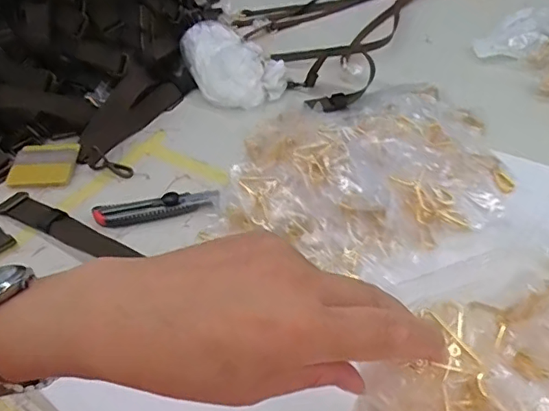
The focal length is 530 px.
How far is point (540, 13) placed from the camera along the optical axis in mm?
930

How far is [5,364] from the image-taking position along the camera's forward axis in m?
0.255

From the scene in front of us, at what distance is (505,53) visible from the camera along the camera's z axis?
0.881m

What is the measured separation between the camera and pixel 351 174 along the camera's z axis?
0.616 metres

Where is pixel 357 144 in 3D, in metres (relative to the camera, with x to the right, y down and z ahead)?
(0.100, -0.074, 0.642)

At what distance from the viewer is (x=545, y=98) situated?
80.6cm

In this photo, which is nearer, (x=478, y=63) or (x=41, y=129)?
(x=41, y=129)

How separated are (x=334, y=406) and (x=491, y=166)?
385 mm

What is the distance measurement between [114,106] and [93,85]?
0.111 metres

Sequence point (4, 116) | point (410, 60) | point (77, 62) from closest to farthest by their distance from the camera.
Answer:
point (4, 116), point (77, 62), point (410, 60)

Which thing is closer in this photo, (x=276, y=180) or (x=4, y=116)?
(x=276, y=180)

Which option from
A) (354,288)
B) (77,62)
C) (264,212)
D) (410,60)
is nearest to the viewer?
(354,288)

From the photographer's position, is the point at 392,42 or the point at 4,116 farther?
the point at 392,42

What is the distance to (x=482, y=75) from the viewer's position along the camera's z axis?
0.871m

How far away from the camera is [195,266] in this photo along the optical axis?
0.249 m

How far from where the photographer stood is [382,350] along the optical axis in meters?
0.245

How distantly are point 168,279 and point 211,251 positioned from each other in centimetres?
2.5

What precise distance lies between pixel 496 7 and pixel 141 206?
2.601ft

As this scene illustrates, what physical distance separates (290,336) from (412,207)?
41.2cm

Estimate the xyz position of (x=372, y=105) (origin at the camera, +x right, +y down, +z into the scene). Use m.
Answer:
(0.149, -0.152, 0.798)

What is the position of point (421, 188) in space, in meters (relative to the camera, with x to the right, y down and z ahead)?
(0.172, -0.020, 0.620)

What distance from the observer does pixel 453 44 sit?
3.048ft

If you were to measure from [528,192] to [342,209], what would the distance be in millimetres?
239
